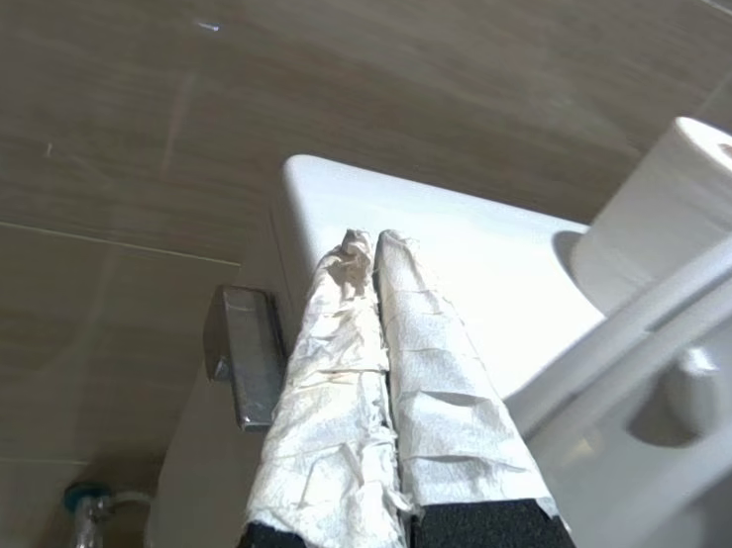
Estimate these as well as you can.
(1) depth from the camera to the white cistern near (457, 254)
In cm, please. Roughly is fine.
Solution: Depth: 36 centimeters.
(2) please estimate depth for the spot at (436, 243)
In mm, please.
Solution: I'd estimate 365 millimeters.
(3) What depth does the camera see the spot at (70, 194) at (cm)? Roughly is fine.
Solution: I'd say 44 centimeters.
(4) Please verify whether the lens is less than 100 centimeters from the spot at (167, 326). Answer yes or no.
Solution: Yes.
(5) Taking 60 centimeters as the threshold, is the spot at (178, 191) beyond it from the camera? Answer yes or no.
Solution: No.
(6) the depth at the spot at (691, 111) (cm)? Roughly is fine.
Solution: Somewhere near 56 centimeters.
